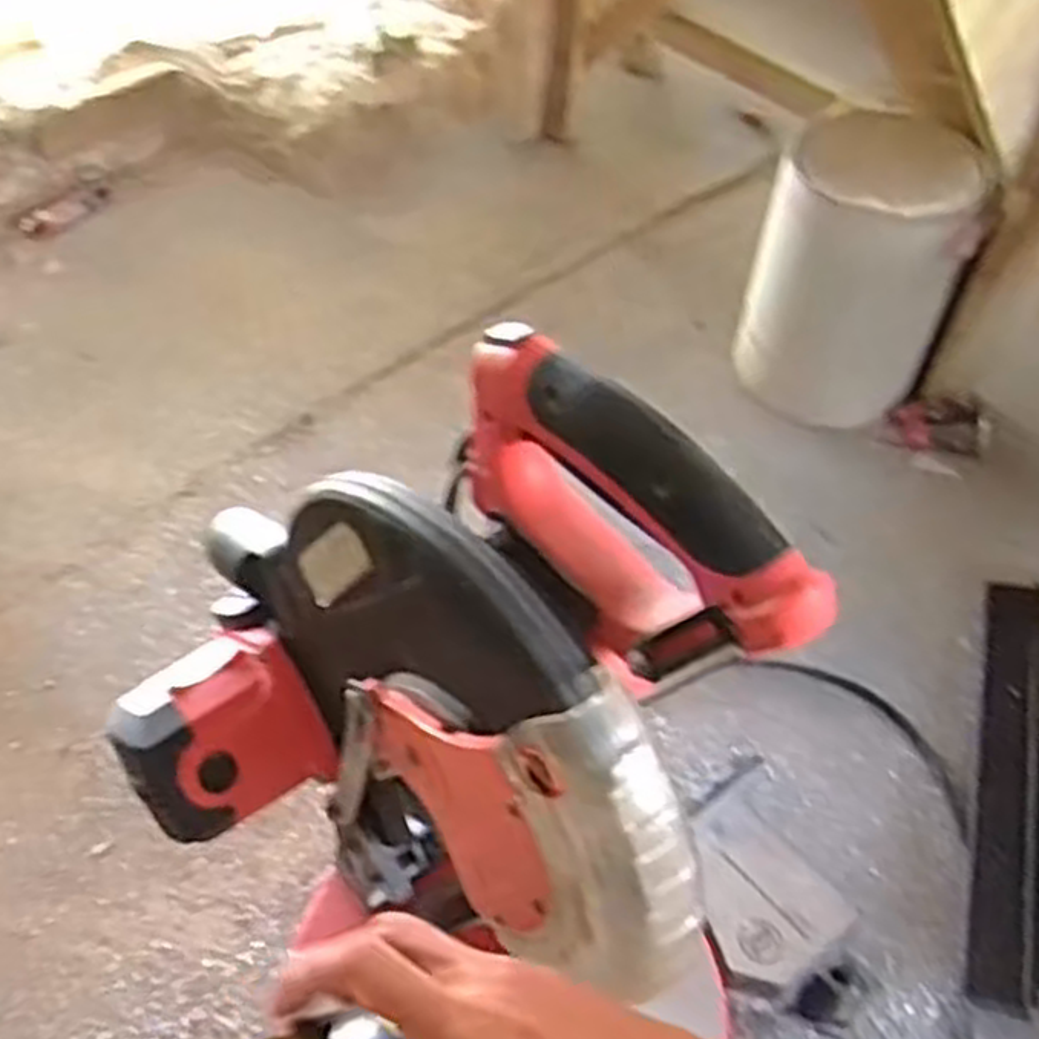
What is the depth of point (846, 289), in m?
0.981
